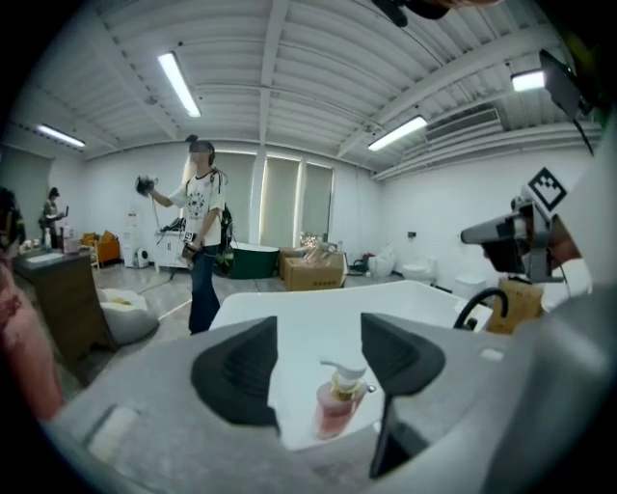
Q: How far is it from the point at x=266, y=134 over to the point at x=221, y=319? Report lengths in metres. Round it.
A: Estimated: 3.2 meters.
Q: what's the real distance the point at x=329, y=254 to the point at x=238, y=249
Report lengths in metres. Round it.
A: It's about 1.5 meters.
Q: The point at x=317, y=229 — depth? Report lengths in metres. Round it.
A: 3.4 meters, roughly.
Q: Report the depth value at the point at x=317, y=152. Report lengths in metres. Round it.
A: Depth: 2.9 meters.
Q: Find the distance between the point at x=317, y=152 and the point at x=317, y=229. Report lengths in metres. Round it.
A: Close to 1.7 meters.
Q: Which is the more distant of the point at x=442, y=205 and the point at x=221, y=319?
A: The point at x=442, y=205 sits farther back.
